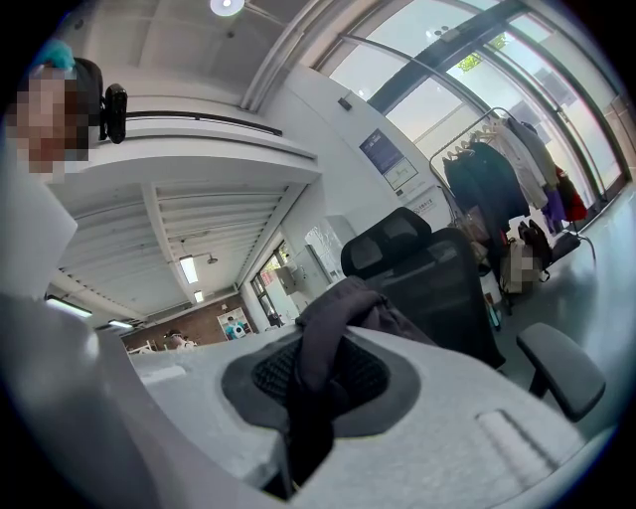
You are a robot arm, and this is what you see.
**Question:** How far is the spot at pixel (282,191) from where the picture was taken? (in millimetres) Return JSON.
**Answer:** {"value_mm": 2404}

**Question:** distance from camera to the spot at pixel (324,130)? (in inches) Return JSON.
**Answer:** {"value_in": 71.4}

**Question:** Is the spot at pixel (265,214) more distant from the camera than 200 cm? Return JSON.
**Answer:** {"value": true}

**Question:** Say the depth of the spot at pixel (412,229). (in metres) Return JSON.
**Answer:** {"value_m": 0.477}

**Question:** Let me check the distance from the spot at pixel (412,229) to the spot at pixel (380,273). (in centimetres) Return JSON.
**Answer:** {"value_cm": 21.1}

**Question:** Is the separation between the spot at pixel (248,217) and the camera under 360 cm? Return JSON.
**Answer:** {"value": true}

